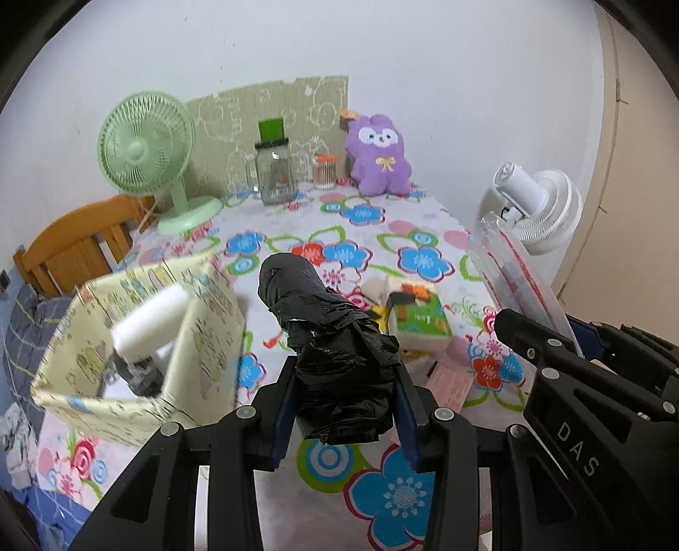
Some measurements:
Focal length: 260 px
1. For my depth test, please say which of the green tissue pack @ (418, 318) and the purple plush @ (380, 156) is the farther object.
The purple plush.
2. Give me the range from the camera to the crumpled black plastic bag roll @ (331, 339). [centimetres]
Around 10.3 centimetres.
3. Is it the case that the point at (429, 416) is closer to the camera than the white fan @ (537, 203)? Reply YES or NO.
YES.
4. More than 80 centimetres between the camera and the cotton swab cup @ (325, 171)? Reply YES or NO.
NO.
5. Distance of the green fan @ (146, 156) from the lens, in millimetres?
Around 317 millimetres.
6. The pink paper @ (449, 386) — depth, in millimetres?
Around 208 millimetres.
